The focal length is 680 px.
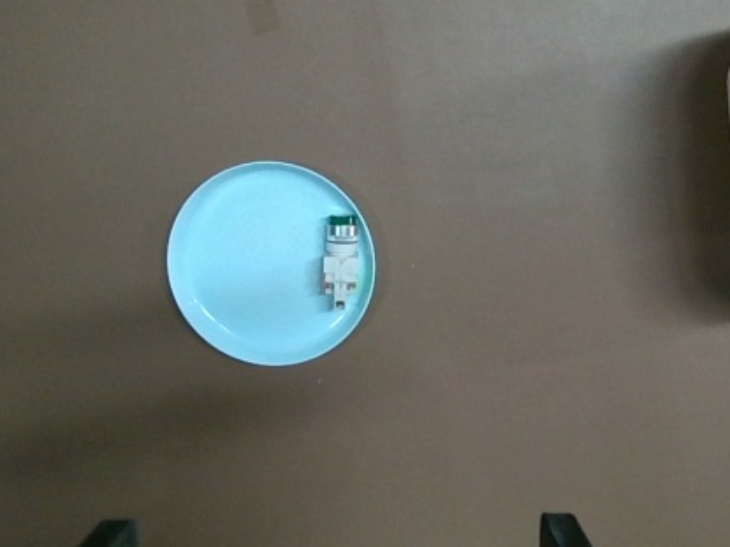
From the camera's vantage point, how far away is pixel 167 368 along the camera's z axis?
2.118 ft

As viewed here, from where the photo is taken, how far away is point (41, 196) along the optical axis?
61.5 cm

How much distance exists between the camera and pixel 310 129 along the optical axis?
0.595m

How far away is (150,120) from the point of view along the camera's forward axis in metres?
0.598

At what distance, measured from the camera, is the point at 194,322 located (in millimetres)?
622

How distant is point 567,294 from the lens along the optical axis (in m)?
0.617

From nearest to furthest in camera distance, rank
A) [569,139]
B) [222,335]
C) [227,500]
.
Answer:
[569,139]
[222,335]
[227,500]

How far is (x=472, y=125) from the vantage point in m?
0.589

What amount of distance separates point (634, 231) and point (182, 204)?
15.94 inches

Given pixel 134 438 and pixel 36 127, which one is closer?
pixel 36 127

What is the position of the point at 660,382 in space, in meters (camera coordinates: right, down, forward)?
(0.279, 0.103, 0.632)

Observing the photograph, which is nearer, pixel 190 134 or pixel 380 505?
pixel 190 134

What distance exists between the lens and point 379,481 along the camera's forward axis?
0.663m

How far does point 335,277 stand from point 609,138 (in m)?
0.268

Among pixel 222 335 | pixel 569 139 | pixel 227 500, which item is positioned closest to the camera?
pixel 569 139

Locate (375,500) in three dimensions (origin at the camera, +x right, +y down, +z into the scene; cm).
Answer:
(1.1, 22.3, 66.7)

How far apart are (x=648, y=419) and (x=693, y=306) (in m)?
0.116

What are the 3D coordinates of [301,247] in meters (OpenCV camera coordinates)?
(-0.056, -0.024, 0.615)

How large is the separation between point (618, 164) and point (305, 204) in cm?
27.8

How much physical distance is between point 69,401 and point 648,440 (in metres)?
0.555

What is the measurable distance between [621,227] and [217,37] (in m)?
0.390

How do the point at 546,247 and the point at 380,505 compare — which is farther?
the point at 380,505

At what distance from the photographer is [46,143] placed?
60.5 cm
